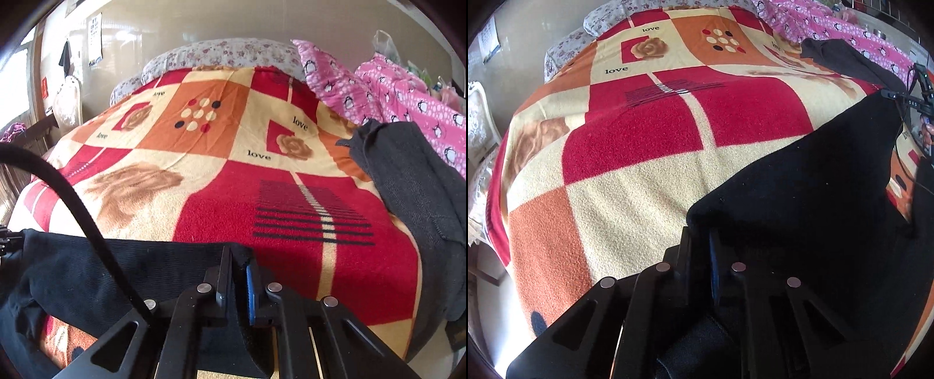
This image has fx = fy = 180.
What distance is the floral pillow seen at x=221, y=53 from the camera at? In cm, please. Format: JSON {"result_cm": 54.0}
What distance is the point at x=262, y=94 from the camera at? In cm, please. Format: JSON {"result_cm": 49.6}
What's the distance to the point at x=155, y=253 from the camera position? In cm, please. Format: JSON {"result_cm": 13.4}
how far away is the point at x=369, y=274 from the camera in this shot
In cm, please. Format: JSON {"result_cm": 11.5}
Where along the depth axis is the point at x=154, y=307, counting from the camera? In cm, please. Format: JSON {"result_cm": 6.2}
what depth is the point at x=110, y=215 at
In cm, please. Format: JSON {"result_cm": 16.8}
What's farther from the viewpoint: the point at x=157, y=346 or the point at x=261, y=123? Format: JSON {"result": "point at x=261, y=123"}
